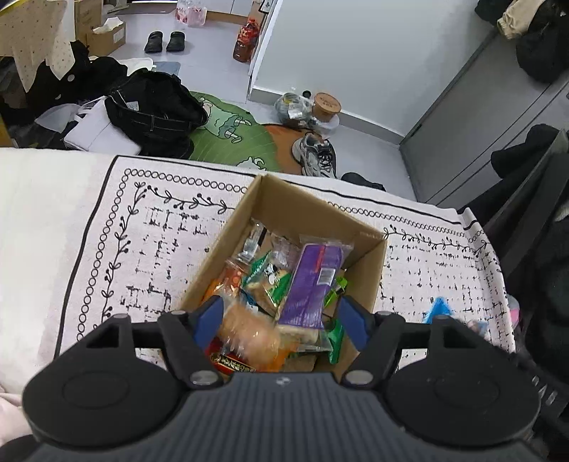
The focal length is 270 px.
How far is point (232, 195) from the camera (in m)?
0.356
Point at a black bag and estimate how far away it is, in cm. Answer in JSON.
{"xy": [153, 108], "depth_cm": 74.7}
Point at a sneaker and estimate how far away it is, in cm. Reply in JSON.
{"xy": [315, 153], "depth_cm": 98.0}
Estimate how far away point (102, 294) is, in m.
0.244
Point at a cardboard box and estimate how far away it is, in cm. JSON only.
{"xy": [289, 212], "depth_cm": 29.7}
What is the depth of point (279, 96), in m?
1.161
